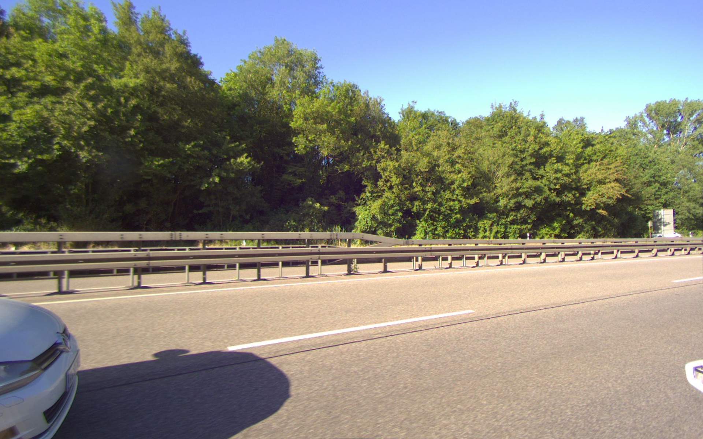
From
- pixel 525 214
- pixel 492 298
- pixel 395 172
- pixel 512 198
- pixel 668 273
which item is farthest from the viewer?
pixel 525 214

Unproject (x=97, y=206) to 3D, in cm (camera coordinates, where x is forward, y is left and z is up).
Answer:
(2162, 1537, 93)

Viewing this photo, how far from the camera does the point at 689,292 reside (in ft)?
27.2

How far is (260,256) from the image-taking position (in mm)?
8885

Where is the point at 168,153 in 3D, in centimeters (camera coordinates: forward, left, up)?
(2377, 1224, 438)

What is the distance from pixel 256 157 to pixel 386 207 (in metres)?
12.3

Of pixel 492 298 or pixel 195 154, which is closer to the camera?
pixel 492 298

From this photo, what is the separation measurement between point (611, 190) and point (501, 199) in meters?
13.2

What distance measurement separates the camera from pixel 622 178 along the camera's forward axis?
142 ft

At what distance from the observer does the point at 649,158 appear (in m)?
69.1

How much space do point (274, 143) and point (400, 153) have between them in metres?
11.8

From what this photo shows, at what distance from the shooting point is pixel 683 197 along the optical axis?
79.0 meters

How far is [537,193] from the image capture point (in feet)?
125

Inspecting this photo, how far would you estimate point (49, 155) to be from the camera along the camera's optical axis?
1857cm

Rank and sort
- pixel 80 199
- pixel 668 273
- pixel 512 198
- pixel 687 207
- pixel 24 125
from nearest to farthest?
1. pixel 668 273
2. pixel 24 125
3. pixel 80 199
4. pixel 512 198
5. pixel 687 207

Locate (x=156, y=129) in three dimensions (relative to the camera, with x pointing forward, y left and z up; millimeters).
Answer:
(25253, 13878, 6223)

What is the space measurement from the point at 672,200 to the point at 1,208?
93274 mm

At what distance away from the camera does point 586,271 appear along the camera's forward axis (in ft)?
37.1

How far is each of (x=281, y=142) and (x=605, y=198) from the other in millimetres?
35543

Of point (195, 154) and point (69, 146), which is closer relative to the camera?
point (69, 146)

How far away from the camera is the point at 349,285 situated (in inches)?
320

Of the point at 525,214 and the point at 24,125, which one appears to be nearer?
the point at 24,125

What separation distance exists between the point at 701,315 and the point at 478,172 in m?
35.9
